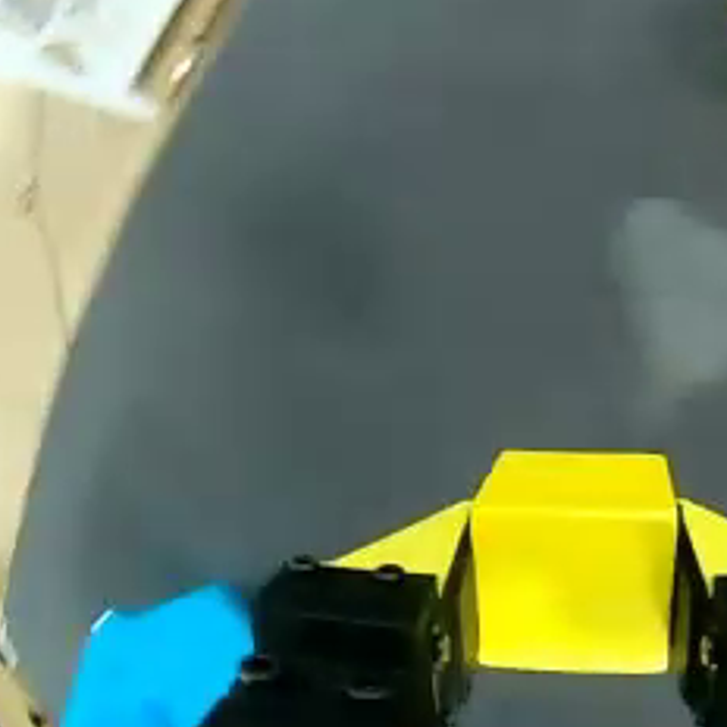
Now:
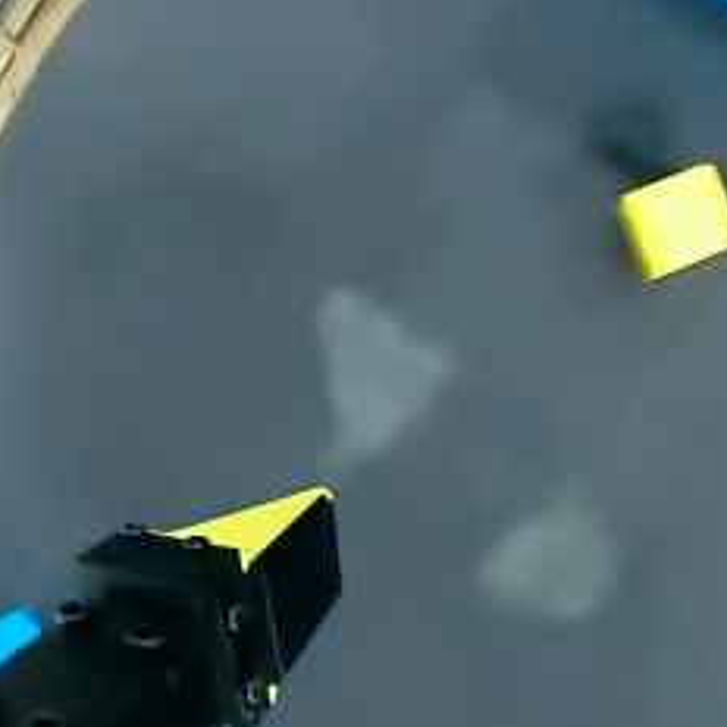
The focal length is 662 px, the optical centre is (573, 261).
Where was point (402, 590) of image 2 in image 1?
hidden
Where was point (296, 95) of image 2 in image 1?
out of view
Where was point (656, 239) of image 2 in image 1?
out of view
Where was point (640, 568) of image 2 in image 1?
out of view
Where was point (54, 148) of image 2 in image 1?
[271, 84]
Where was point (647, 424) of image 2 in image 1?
out of view
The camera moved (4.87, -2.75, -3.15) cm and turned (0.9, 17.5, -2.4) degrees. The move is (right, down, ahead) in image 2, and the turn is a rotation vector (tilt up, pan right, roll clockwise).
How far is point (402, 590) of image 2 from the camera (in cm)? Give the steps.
In image 1: hidden, so can't triangulate
Depth by eye: about 23.3 cm
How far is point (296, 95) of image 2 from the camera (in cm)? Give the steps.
In image 1: out of view, so can't triangulate
Depth by eye: about 25.2 cm
